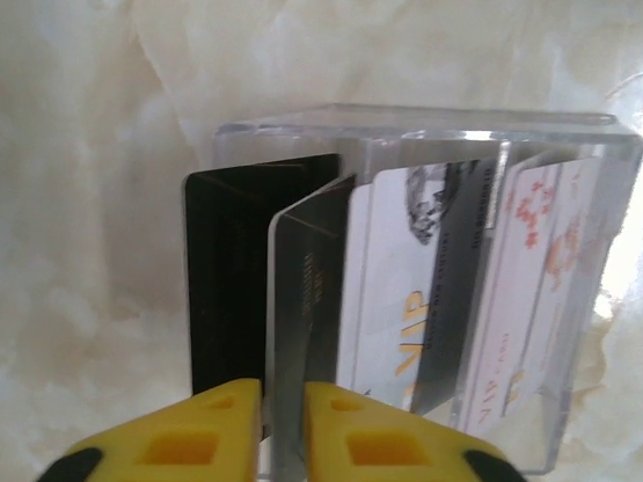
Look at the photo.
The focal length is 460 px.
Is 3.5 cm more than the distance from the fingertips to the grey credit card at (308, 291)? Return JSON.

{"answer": true}

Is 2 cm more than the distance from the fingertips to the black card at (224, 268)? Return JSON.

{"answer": false}

